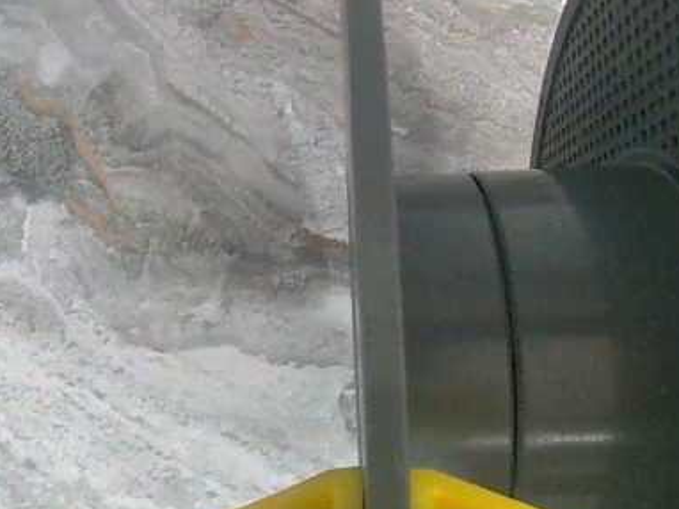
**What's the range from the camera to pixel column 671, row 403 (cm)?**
Pixel column 671, row 403 sits about 12.2cm away.

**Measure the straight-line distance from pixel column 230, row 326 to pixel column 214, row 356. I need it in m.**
I'd say 0.012m.

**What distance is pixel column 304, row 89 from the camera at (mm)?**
Somewhere near 258mm.

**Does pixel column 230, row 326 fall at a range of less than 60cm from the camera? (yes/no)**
Yes.

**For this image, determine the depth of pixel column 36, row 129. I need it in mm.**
Around 247mm.

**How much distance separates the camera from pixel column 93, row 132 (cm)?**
Around 24.9cm.

